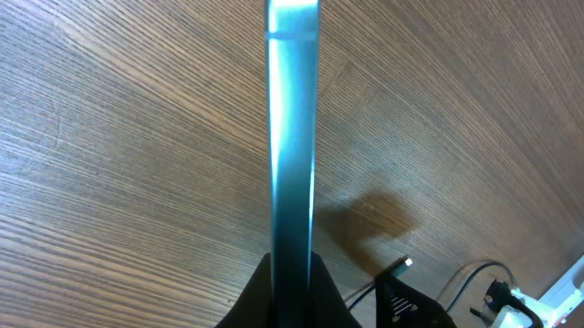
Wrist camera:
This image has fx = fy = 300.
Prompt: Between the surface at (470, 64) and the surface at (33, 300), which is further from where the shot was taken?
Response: The surface at (470, 64).

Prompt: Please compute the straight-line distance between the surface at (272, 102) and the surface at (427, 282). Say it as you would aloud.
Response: Three hundred ninety-one millimetres.

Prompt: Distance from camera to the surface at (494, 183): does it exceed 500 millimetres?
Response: No.

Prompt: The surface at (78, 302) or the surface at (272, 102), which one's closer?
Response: The surface at (272, 102).

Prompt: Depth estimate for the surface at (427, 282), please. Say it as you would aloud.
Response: Three hundred sixty-eight millimetres.

